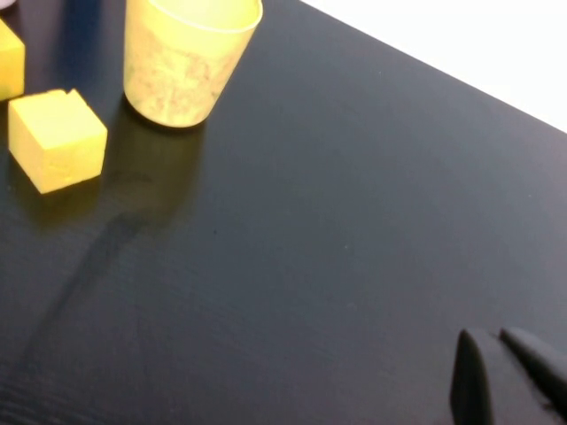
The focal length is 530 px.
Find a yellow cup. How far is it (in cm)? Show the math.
Location: (187, 62)
Edge pixels: (124, 64), (236, 64)
Size in the image = 236 - 124 = 112 px
Real size ≈ 7.2 cm
Depth = focal length × real size / size in the image = 530 × 7.2 / 112 = 34.1 cm
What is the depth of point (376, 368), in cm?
30.1
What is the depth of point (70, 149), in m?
0.281
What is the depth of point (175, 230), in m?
0.307
